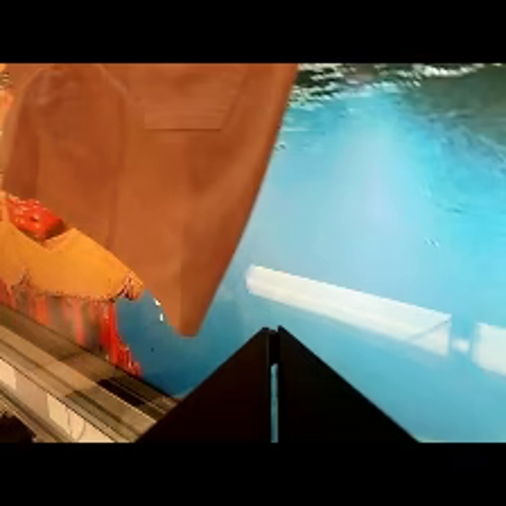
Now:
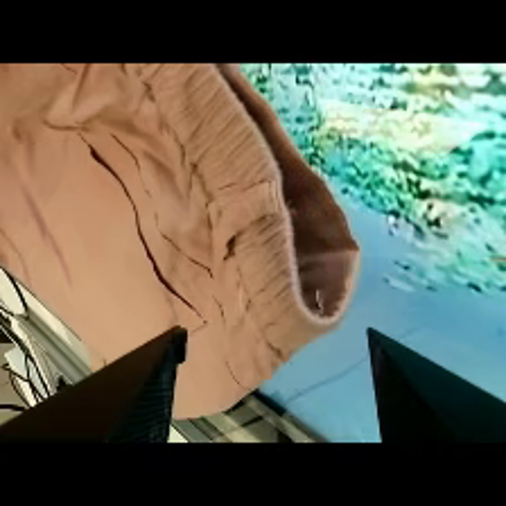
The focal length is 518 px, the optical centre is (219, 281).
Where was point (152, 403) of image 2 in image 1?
on the gripper
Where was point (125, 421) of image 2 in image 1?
on the gripper
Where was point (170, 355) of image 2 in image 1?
on the gripper
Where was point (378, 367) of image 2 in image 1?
on the gripper
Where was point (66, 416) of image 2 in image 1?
on the gripper
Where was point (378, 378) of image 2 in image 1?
on the gripper
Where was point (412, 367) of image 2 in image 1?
on the gripper
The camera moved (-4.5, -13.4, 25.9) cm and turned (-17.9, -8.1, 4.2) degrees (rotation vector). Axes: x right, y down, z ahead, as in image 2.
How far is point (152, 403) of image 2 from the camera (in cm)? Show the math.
Match in image 1: it moves with the camera, so can't triangulate
Estimated depth ≈ 13.6 cm
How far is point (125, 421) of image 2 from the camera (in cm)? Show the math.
Match in image 1: it moves with the camera, so can't triangulate
Estimated depth ≈ 11.6 cm
